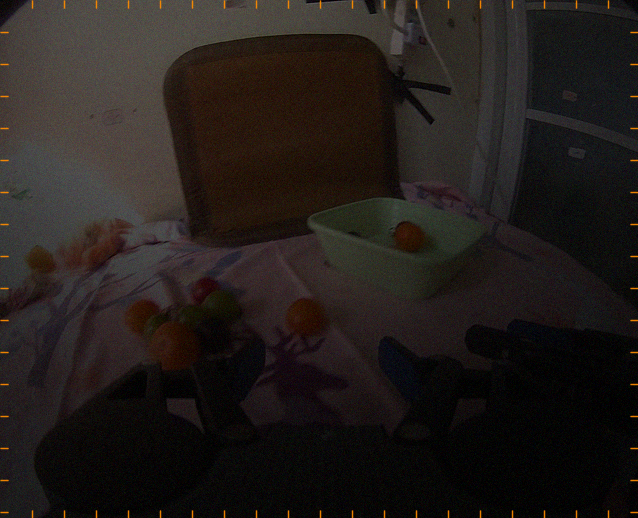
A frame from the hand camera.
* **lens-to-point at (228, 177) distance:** 45cm
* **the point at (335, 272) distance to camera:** 33cm
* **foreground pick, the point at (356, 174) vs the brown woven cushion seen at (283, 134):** The brown woven cushion seen at (283, 134)
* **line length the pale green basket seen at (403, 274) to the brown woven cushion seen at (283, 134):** 31cm
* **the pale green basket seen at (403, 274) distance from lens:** 26cm
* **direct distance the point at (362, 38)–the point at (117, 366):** 57cm
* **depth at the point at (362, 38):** 41cm
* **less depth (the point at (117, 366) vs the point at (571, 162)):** The point at (117, 366)
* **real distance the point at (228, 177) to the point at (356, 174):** 22cm
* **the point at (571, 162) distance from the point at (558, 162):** 3cm
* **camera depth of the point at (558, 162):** 44cm
